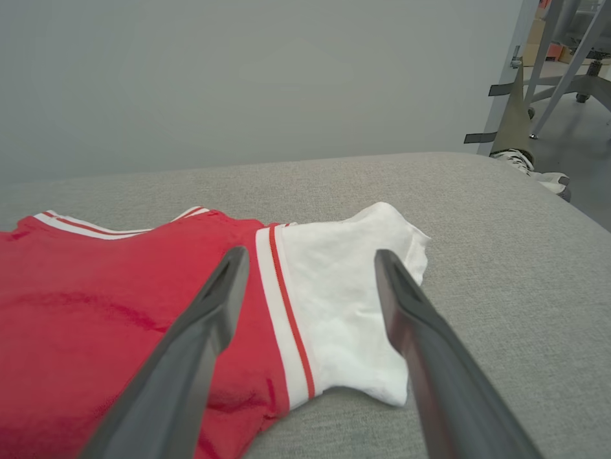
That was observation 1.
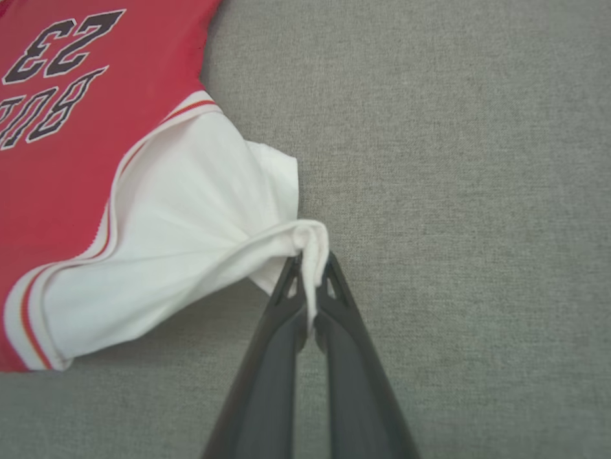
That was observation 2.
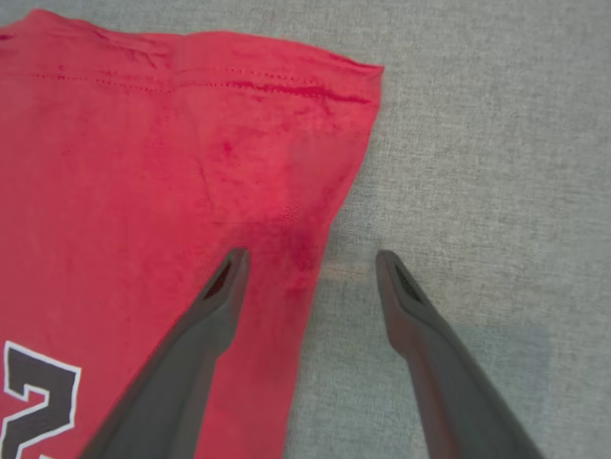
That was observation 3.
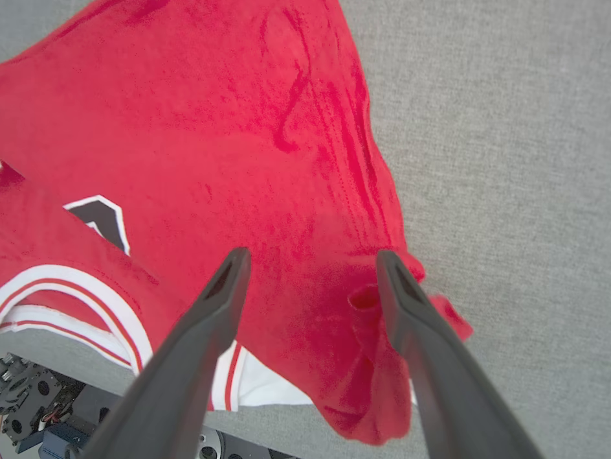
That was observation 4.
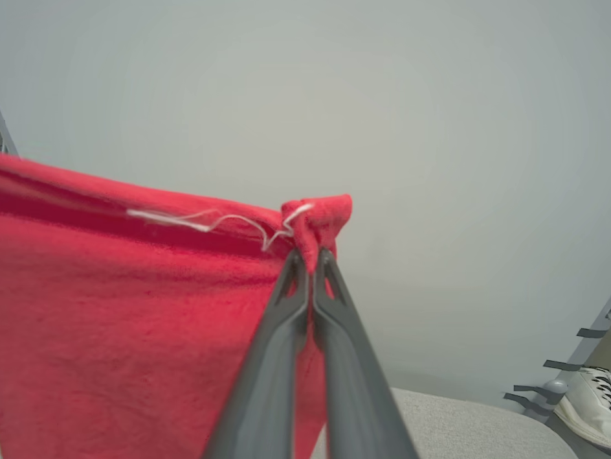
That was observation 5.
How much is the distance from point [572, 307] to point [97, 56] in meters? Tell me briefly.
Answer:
Best guess: 0.901 metres.
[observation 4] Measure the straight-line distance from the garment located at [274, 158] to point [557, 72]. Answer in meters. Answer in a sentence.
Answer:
It's about 0.152 metres.
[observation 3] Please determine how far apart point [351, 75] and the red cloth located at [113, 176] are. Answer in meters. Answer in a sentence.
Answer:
I get 0.104 metres.
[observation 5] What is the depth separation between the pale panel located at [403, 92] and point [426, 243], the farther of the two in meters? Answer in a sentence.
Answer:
It's 0.105 metres farther away.
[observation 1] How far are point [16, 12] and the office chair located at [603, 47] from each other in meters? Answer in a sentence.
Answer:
My estimate is 2.005 metres.
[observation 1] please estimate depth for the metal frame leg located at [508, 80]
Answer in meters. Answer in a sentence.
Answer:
It's about 0.578 metres away.
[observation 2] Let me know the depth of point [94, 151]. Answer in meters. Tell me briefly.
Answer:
Around 0.177 metres.
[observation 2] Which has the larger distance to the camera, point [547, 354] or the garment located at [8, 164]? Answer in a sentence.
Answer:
The more distant is the garment located at [8, 164].
